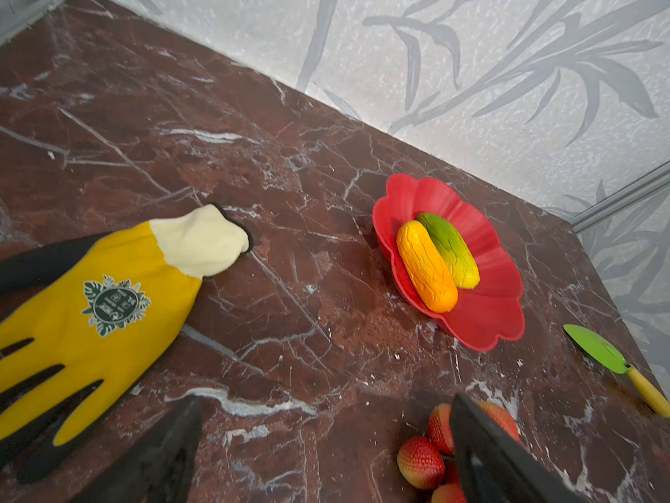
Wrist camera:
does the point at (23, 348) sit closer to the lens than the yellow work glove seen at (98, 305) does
yes
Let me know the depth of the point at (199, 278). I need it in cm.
23.6 centimeters
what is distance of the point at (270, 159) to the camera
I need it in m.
0.390 meters
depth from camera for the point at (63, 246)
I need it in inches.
8.4 inches
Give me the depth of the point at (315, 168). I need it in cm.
42.4 centimeters
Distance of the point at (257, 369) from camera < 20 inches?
yes
